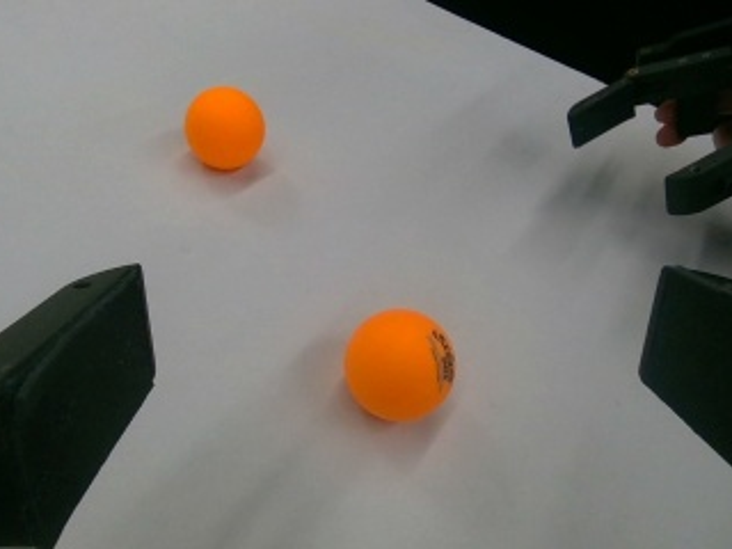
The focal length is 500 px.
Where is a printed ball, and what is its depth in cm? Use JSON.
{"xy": [401, 367], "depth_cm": 16.5}
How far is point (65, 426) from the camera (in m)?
0.067
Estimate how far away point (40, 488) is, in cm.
6.2
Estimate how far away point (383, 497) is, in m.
0.169
